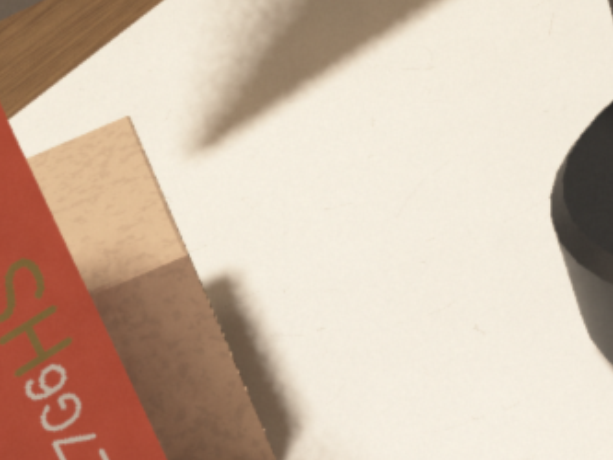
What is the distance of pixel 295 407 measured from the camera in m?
0.448

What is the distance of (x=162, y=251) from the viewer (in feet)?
1.317

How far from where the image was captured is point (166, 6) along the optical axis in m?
0.699

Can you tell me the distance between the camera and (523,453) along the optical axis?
405mm
